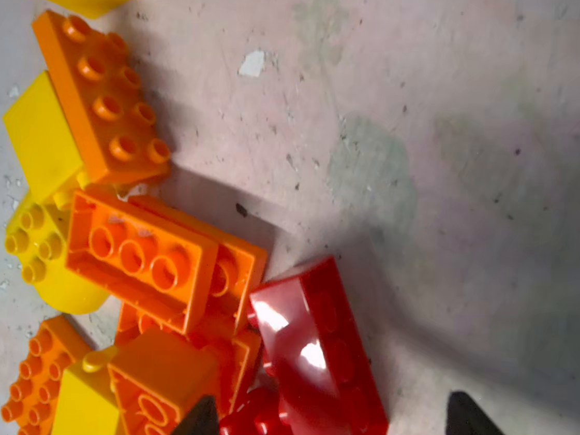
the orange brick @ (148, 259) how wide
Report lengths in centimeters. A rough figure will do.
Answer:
The orange brick @ (148, 259): about 4 centimeters.
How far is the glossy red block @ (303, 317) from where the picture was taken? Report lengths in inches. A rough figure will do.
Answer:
Approximately 4 inches.
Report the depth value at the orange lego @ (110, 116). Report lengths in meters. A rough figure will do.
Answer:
0.13 meters or so.
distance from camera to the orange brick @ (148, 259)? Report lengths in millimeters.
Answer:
It's 135 millimeters away.
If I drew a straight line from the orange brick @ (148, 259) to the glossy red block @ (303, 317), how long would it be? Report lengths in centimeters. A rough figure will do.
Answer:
Around 7 centimeters.
